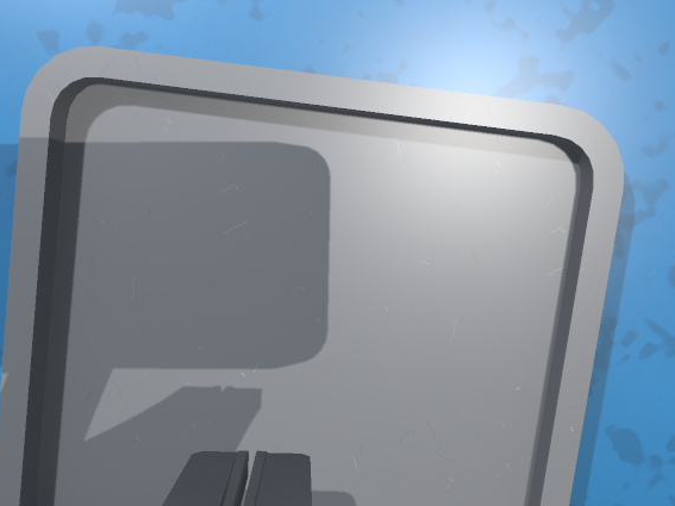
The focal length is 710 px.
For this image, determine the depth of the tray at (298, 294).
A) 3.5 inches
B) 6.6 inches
B) 6.6 inches
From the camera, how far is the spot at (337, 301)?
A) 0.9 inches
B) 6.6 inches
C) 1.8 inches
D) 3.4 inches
B) 6.6 inches
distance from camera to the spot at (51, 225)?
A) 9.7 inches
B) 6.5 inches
B) 6.5 inches
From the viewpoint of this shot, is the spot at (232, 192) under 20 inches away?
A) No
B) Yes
B) Yes
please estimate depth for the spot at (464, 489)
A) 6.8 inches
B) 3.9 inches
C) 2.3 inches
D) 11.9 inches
A) 6.8 inches
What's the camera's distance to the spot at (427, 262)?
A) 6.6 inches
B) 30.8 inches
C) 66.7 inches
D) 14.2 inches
A) 6.6 inches
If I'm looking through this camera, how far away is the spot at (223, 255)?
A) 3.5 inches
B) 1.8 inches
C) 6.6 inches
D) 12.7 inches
C) 6.6 inches
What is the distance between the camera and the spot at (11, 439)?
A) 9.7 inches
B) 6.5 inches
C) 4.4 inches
B) 6.5 inches
